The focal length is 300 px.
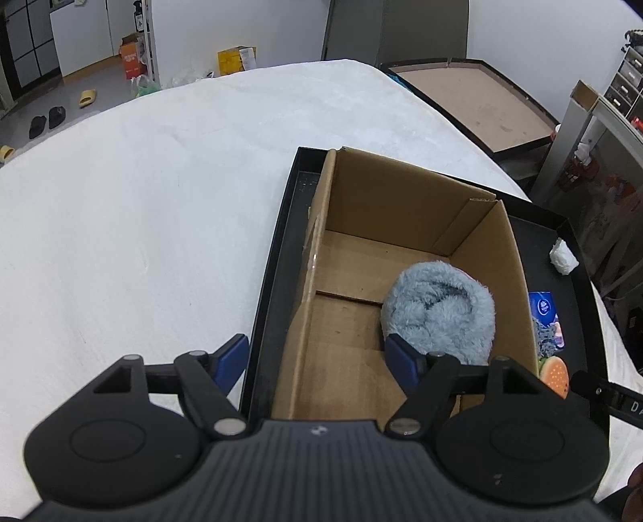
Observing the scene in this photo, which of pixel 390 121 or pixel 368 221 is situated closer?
pixel 368 221

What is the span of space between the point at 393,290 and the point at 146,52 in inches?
66.91

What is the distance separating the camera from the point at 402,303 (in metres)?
0.192

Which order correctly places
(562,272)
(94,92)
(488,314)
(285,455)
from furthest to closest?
(94,92) > (562,272) > (488,314) > (285,455)

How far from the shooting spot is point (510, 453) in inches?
1.70

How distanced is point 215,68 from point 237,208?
4.073ft

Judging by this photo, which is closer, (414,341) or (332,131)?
(414,341)

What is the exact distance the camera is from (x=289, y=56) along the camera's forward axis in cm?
123.8

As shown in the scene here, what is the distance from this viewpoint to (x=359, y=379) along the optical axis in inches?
8.00

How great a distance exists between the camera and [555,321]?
0.237 metres

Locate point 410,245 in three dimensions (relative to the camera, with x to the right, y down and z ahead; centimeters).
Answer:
(8.7, -2.0, 26.9)

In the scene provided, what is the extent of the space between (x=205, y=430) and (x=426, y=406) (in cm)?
5.4

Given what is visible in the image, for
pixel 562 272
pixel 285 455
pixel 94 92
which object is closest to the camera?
pixel 285 455

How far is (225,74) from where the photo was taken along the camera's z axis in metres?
1.114

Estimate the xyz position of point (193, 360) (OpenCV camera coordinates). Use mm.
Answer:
(-41, 31, 91)

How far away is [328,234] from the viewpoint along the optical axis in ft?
0.873

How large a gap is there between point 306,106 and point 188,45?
41.55 inches

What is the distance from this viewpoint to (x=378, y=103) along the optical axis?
0.448 metres

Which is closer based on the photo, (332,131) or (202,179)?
(202,179)

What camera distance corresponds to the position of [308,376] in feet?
0.657

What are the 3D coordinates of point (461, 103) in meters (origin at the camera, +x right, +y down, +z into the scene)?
(0.311, -0.355, 0.521)

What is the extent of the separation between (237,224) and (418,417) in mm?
253

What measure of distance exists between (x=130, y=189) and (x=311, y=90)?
339 millimetres
